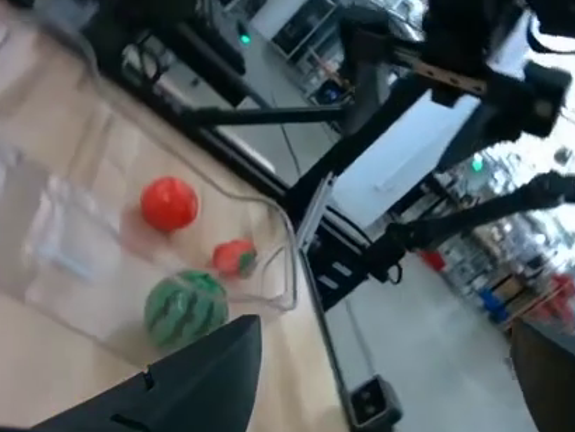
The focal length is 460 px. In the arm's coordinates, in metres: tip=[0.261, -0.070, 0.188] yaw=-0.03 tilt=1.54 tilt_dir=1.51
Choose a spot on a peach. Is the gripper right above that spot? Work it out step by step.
Peach: at (167, 205)
Spot straight below the gripper: below the picture
Error right in the picture ≈ -0.087 m
Error up in the picture ≈ 0.348 m
Picture right, in the arm's axes = (cos(yaw), sin(yaw)) = (cos(-0.03), sin(-0.03)) = (1.000, -0.030)
Picture up, in the arm's axes = (-sin(yaw), cos(yaw)) = (0.030, 1.000)
Move = error right × picture right + error up × picture up = -0.087 × (1.000, -0.030) + 0.348 × (0.030, 1.000) = (-0.077, 0.351) m
New position = tip + move = (0.261, -0.070) + (-0.077, 0.351) = (0.184, 0.281) m
Length of the move = √((-0.077)² + 0.351²) = 0.359 m
Lined up (within 0.02 m)? 0.359 ≥ 0.02, so no
